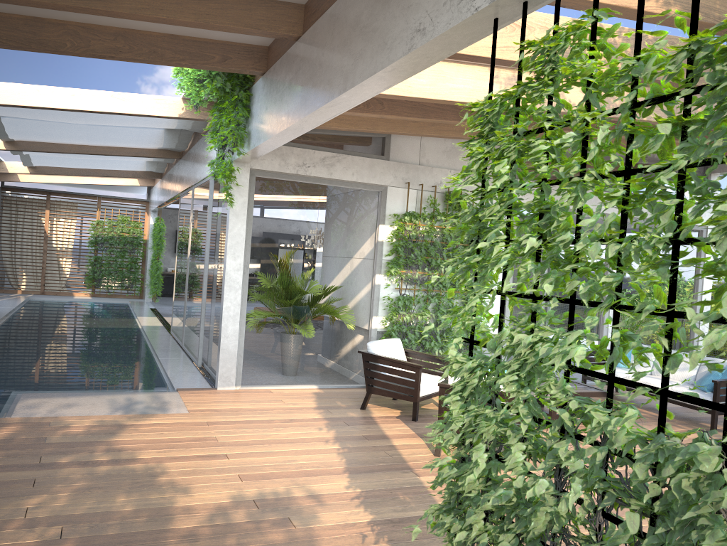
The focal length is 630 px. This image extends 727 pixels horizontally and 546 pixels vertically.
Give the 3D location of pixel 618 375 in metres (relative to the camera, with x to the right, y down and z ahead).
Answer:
(3.42, 1.37, 8.45)

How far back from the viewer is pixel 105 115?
8853mm

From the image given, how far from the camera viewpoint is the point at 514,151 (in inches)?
95.3

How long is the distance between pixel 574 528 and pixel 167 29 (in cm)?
536

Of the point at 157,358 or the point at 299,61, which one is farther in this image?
the point at 157,358

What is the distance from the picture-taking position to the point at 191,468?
15.5ft

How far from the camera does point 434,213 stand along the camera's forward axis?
8316 millimetres

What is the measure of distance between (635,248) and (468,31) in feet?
4.84

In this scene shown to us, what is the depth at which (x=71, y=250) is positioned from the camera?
19591 millimetres

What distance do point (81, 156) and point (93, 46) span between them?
8.05 meters

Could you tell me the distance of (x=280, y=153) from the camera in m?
7.64

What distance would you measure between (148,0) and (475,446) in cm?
401

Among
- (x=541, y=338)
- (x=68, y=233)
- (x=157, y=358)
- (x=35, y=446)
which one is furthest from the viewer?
(x=68, y=233)

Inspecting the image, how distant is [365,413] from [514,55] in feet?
13.0

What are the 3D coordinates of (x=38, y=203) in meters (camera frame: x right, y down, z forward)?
(-9.88, -2.11, 19.15)

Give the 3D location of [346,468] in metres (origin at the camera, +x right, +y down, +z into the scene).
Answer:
(-0.13, 1.54, 4.98)

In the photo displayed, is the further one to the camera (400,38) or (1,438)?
(1,438)

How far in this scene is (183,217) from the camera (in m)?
11.6

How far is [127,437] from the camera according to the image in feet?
17.6

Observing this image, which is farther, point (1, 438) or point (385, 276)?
point (385, 276)

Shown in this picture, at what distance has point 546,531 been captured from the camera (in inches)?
86.0

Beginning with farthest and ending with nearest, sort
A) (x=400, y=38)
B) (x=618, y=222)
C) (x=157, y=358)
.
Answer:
(x=157, y=358), (x=400, y=38), (x=618, y=222)

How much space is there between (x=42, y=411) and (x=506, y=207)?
17.4ft
